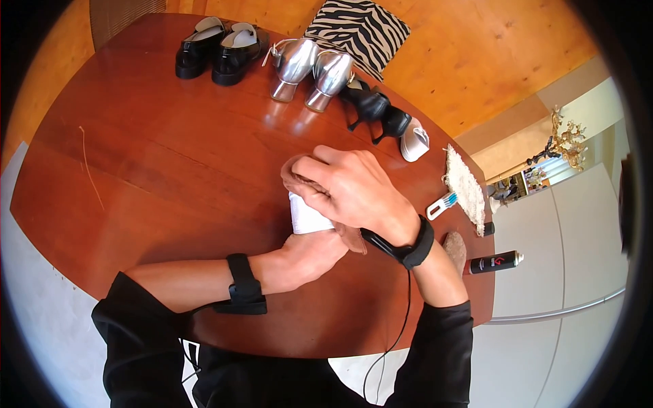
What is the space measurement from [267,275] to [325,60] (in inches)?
14.89

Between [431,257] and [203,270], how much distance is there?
0.826 feet

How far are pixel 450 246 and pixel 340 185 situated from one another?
446 mm

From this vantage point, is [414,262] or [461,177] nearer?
[414,262]

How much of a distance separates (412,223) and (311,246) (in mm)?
115

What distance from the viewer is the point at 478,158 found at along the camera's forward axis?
4.114 ft

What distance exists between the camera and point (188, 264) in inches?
7.40

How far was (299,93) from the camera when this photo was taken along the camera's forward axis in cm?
41.2

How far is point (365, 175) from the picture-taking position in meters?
0.189

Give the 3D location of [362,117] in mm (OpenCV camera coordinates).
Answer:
(90, -178, 383)

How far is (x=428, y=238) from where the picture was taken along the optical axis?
0.655 ft

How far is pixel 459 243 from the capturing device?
1.552 feet

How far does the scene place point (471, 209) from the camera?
604 mm

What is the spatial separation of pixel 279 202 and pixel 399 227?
191 mm

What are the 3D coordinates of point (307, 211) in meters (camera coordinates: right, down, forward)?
(-0.011, 0.006, 0.245)

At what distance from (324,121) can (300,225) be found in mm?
280

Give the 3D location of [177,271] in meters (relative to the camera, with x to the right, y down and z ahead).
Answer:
(-0.148, 0.069, 0.179)

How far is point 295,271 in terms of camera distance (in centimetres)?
22.3

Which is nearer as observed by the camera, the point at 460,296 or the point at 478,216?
the point at 460,296

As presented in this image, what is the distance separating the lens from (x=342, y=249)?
0.250m
